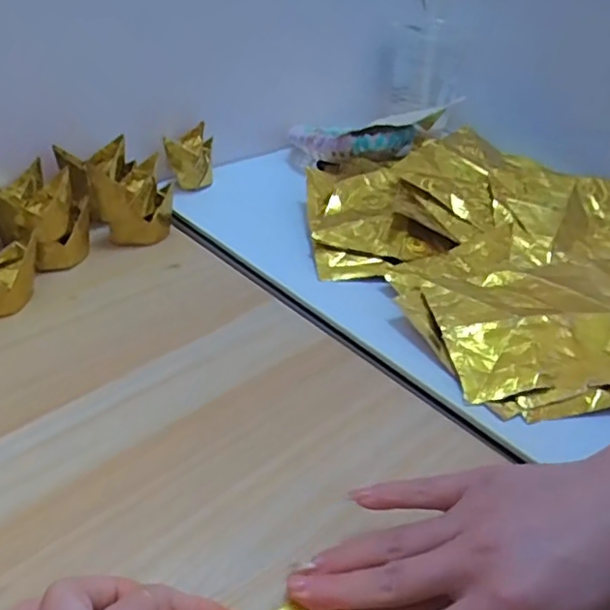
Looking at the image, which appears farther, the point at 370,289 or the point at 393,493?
the point at 370,289

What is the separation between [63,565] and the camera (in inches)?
11.05

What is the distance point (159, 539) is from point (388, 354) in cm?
18.7

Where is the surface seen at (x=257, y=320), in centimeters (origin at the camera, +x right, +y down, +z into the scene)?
(-3.4, 1.1, 43.9)

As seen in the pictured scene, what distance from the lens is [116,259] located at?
49.2 cm

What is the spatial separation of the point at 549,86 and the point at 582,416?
417 millimetres

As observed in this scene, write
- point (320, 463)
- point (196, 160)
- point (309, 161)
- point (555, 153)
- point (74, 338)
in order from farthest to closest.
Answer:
point (555, 153)
point (309, 161)
point (196, 160)
point (74, 338)
point (320, 463)

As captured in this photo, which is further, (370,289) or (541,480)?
(370,289)

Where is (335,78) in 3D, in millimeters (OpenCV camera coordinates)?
(36, -266, 729)

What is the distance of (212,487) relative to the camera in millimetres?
325

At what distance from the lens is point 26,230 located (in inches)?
17.41

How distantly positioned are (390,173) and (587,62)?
239 mm

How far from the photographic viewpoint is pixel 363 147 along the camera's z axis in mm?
595

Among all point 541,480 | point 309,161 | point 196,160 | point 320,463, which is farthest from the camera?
point 309,161

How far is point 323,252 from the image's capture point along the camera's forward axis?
1.604ft

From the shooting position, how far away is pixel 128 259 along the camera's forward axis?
0.491 metres

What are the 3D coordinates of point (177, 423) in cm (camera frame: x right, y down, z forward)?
(-7.3, 6.8, 35.6)

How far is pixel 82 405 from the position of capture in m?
0.364

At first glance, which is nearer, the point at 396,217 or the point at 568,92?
the point at 396,217

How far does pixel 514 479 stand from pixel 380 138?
38.7cm

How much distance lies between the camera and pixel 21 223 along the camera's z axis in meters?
0.439

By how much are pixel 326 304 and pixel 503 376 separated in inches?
5.28

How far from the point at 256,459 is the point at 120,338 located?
0.139 meters
